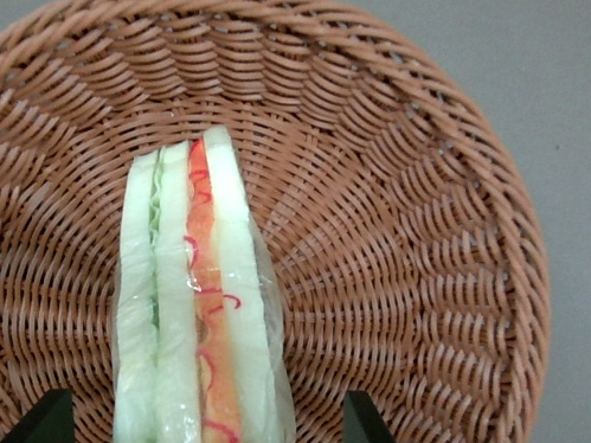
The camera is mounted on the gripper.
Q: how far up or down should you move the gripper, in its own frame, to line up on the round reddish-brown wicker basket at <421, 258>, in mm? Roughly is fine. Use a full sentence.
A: The gripper's vertical error to the round reddish-brown wicker basket at <421, 258>, expressed in its own frame, is 38 mm up.
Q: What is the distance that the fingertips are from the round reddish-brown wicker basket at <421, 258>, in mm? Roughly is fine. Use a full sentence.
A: The round reddish-brown wicker basket at <421, 258> is located 127 mm from the end effector's fingertips.
